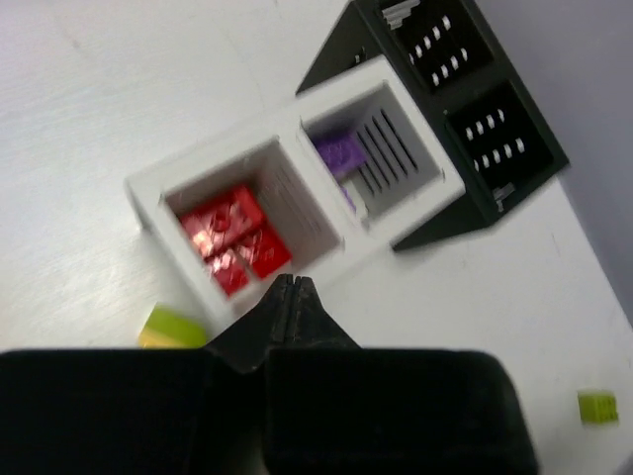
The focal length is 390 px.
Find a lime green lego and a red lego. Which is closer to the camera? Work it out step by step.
Lime green lego: at (598, 408), depth ≈ 42.8 cm
Red lego: at (262, 249), depth ≈ 29.7 cm
Depths: 29.7 < 42.8
Closer to the camera: red lego
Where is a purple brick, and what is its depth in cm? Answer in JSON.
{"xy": [341, 153], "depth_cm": 30.6}
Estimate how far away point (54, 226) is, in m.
0.295
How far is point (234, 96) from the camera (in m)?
0.361
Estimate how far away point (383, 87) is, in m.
0.264
